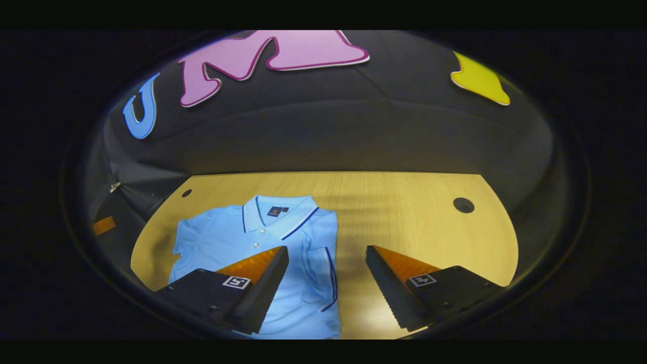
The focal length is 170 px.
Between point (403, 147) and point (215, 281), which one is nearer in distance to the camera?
point (215, 281)

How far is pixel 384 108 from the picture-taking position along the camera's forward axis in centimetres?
23.6

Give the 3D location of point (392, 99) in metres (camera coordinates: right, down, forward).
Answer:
(0.114, -0.164, 0.215)

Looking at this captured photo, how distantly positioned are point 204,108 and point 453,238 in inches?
23.09

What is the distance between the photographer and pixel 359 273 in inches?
8.28

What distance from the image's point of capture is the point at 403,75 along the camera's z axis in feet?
0.56

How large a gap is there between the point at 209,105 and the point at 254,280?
36.0 cm

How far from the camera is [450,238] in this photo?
21.9cm

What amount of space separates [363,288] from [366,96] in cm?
33.9

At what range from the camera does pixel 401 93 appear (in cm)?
20.2

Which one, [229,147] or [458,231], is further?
[229,147]

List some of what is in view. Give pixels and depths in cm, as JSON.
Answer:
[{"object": "wooden worktop", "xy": [404, 212], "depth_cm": 29.3}, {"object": "light blue polo shirt", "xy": [242, 242], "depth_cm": 27.3}]

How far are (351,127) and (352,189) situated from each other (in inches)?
6.31

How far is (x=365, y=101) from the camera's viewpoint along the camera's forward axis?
9.06 inches

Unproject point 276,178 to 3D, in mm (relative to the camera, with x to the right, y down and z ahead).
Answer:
(-140, -24, 452)

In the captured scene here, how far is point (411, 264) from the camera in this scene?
95mm

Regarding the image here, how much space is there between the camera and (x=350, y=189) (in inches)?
14.65
